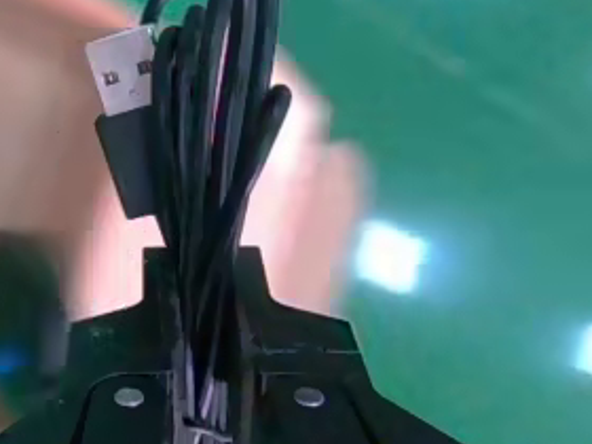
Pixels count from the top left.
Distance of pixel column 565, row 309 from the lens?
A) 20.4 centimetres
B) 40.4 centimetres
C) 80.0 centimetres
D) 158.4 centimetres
C
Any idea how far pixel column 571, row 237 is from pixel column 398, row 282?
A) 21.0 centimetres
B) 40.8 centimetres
A
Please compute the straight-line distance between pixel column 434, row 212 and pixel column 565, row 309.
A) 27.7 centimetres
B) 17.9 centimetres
B
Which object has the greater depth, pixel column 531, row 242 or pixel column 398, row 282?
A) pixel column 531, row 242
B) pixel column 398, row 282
A
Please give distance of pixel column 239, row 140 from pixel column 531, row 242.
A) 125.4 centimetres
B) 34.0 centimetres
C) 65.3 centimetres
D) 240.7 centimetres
C
